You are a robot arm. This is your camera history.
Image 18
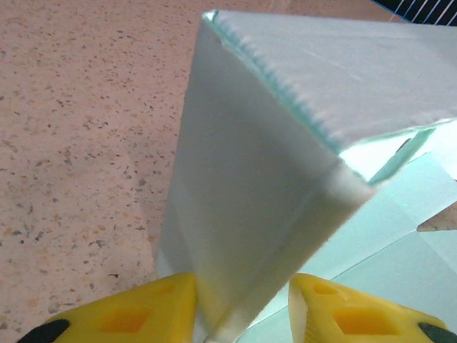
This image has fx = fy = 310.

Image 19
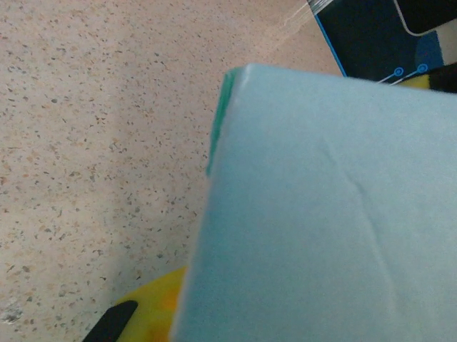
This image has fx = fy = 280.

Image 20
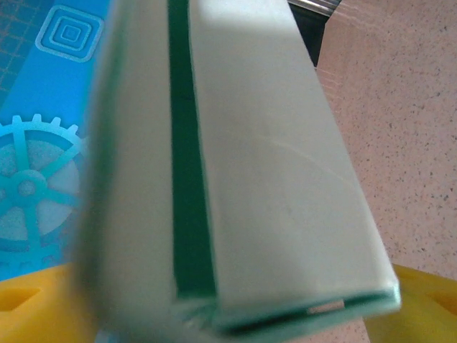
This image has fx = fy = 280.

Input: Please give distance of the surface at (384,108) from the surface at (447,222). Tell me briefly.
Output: 17.0 cm or so.
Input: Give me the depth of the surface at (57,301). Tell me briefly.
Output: Its depth is about 6.7 cm.
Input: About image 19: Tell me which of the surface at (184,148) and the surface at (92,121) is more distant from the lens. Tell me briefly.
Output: The surface at (184,148) is farther.
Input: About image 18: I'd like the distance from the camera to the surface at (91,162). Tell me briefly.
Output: About 15.4 cm from the camera.
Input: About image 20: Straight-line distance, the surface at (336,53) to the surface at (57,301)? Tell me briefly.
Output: ~61.2 cm
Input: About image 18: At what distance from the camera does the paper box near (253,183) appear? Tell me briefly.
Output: It's roughly 5.8 cm from the lens.
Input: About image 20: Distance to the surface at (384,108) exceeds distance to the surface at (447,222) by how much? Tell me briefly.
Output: Around 12.5 cm, I think.
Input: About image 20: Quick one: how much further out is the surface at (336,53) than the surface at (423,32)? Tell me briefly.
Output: 24.8 cm, approximately.
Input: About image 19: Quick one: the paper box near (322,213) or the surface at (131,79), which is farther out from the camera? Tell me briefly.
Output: The surface at (131,79) is the more distant one.
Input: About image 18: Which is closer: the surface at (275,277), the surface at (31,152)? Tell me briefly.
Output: It's the surface at (275,277).
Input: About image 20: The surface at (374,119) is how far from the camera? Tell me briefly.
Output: It's roughly 35.0 cm from the lens.
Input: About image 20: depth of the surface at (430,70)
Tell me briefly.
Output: Roughly 27.7 cm.
